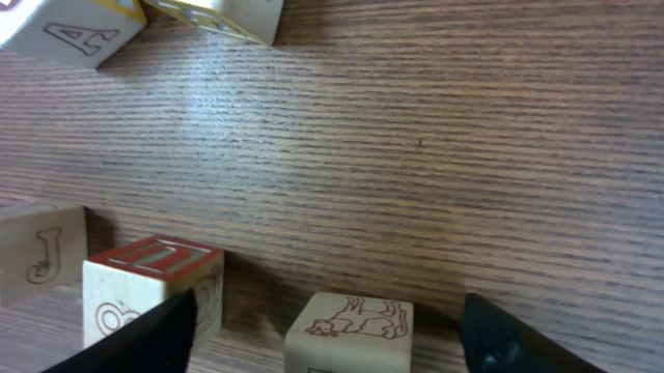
Estimate how far the pale figure cube near <349, 337> sits to the left or right of the gripper tips. [mm]
Answer: 5 mm to the right
What distance separates the pale figure cube near <349, 337> from the camera? [mm]
Answer: 81 mm
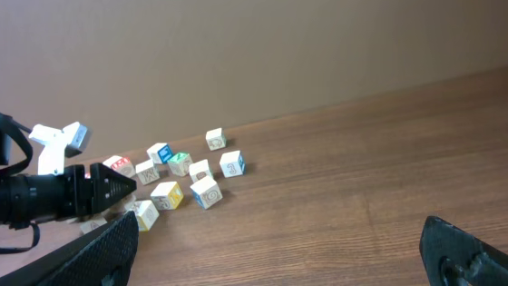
Estimate how far the yellow-sided cube near <168, 194> sits to the left or right of the gripper tips. [mm]
Answer: 160 mm to the left
What distance separates the pale cube near <180, 162> from the camera? [mm]
Answer: 499 mm
